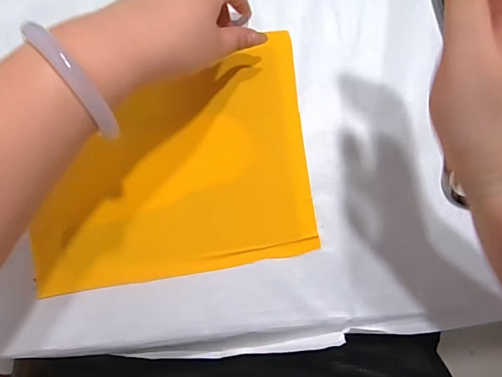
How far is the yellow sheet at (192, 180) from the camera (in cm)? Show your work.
Edge pixels: (29, 233), (311, 186)
Actual size ≈ 26.3 cm
Size in pixels = √((311 − 29)² + (233 − 186)²) = 286 px
Focal length ≈ 430 px
Distance = focal length × actual size ÷ size in pixels = 430 × 26.3 ÷ 286 = 39.5 cm
